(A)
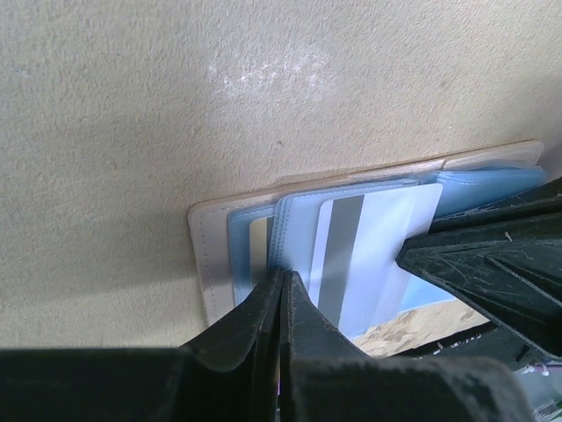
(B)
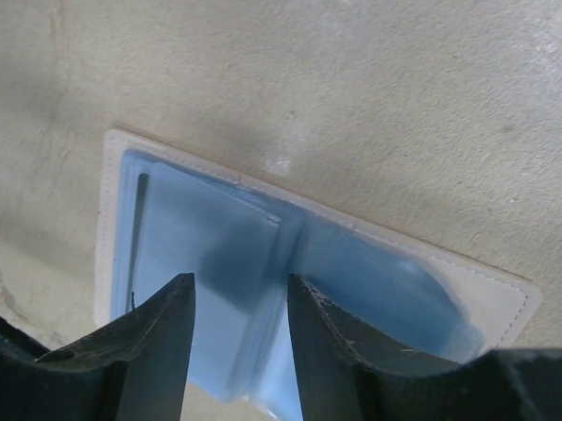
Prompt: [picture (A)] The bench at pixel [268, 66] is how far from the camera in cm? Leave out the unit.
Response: 10.3

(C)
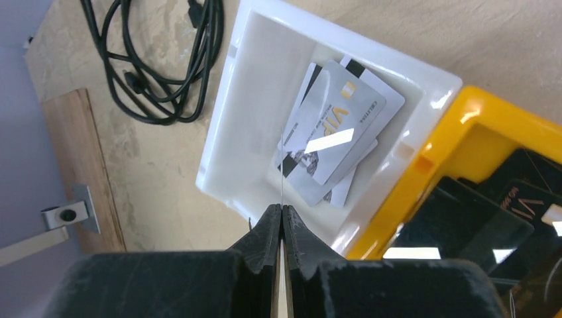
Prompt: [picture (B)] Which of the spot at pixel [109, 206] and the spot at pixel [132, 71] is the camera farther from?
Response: spot at pixel [109, 206]

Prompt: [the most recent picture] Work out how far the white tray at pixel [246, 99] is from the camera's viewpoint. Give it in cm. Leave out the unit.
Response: 19.3

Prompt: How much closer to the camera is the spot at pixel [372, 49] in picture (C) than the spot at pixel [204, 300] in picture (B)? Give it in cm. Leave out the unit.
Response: 3.5

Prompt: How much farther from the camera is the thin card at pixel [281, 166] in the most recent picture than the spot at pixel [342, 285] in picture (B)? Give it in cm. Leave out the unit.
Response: 11.5

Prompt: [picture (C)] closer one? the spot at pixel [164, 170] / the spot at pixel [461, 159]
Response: spot at pixel [461, 159]

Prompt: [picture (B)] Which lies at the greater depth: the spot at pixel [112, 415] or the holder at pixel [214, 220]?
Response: holder at pixel [214, 220]

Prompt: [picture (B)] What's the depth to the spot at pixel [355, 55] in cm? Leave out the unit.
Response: 12.2

